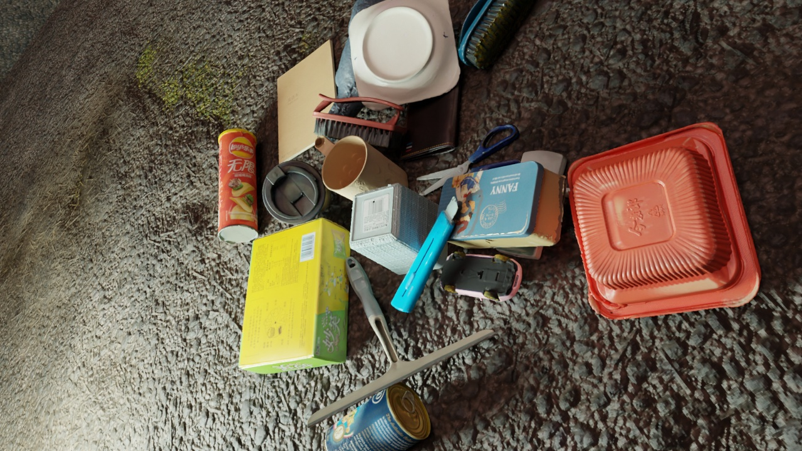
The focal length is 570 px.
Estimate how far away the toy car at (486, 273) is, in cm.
70.9
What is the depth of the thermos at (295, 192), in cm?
87.6
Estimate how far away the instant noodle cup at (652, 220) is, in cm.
57.7
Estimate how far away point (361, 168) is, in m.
0.808
